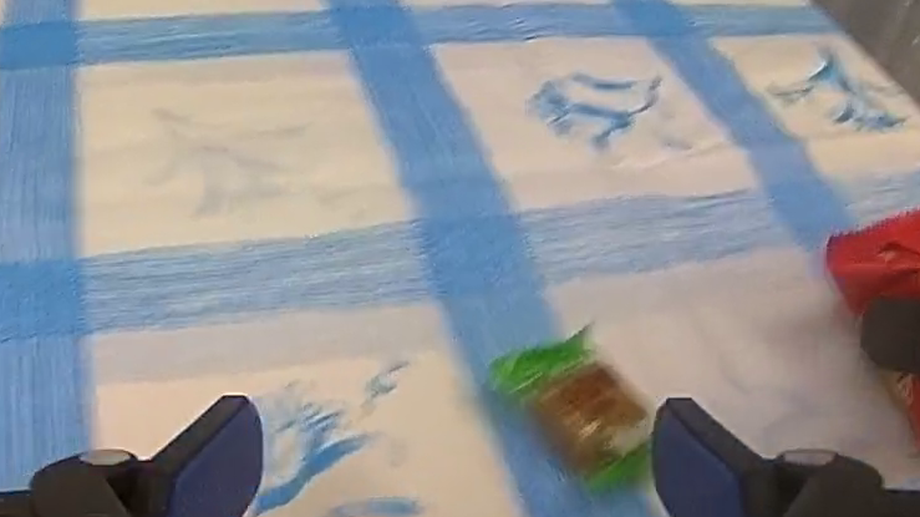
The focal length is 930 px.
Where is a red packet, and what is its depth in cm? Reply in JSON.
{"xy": [905, 257], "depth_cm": 21.9}
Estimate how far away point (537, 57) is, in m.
0.323
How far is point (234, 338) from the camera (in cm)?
20.9
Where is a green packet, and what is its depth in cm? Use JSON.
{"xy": [580, 403], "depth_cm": 20.0}
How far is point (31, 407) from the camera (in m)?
0.183
